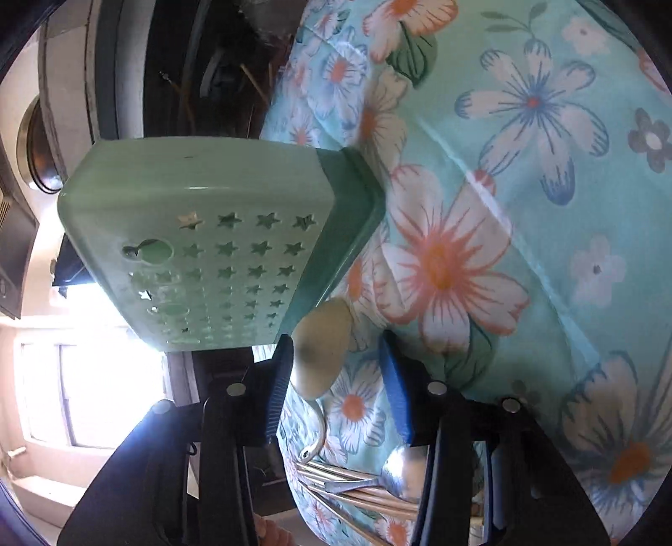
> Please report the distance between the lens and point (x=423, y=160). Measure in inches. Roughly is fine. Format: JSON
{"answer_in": 3}
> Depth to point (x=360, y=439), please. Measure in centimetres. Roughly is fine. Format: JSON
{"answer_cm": 12}
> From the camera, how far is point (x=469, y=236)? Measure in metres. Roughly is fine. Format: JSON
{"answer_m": 0.07}
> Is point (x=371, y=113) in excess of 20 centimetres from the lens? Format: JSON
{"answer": false}
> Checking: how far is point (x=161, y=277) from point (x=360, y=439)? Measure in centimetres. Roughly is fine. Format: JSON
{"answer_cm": 13}
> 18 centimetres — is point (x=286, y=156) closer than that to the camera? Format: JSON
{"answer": true}
